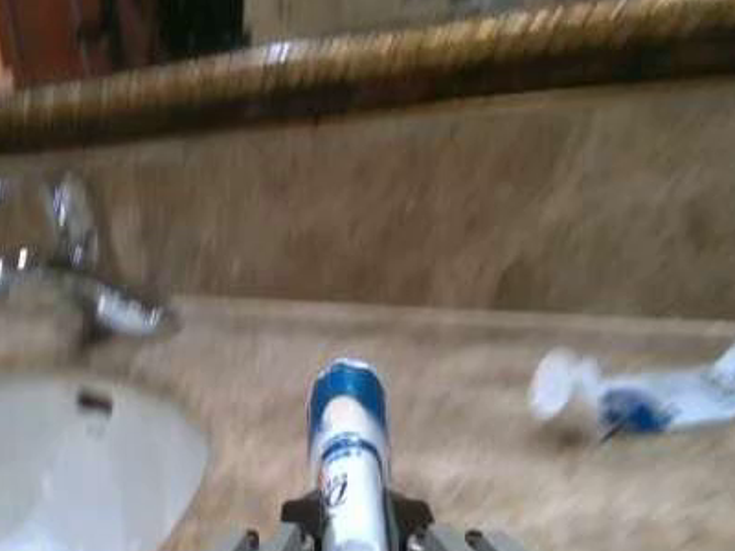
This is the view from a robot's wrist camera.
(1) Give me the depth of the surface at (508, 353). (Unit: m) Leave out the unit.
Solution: 0.446
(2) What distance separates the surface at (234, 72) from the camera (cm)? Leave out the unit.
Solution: 53.0
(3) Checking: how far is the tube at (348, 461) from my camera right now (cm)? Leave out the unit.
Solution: 21.5
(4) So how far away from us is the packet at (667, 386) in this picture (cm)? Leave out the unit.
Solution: 37.8
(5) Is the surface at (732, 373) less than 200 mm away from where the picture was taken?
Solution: no
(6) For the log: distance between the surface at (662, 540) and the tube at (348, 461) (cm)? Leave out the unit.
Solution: 15.4
